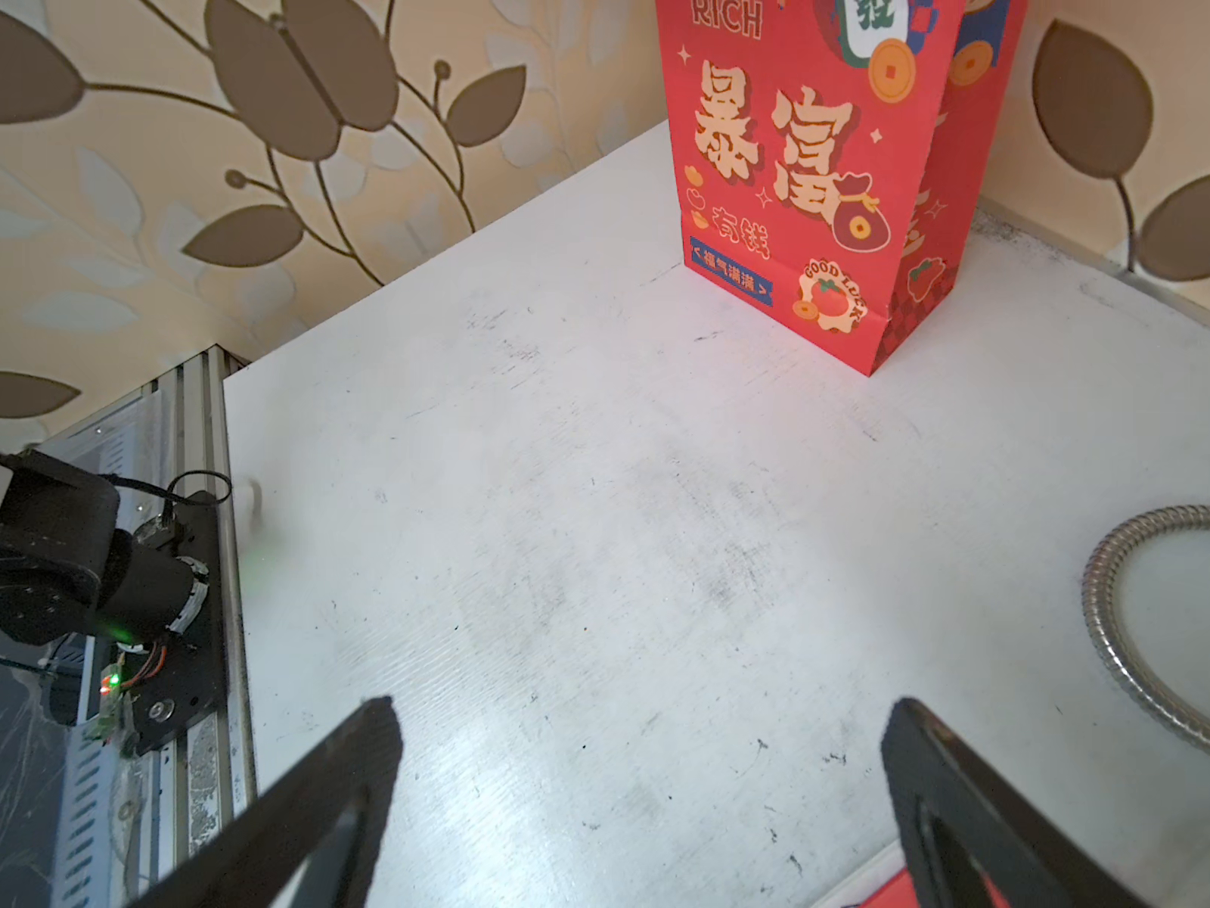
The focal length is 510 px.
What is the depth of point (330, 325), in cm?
56.6
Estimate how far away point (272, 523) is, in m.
0.440
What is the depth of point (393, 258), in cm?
64.1
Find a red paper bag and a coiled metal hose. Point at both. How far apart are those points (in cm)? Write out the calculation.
Red paper bag: pixel (832, 102), depth ≈ 28.2 cm
Coiled metal hose: pixel (1149, 524), depth ≈ 28.8 cm
Difference across the image ≈ 28.6 cm
Depth difference = 28.8 - 28.2 = 0.6 cm
Total distance = √(difference across the image² + depth difference²) = √(28.6² + 0.6²) = 28.6 cm
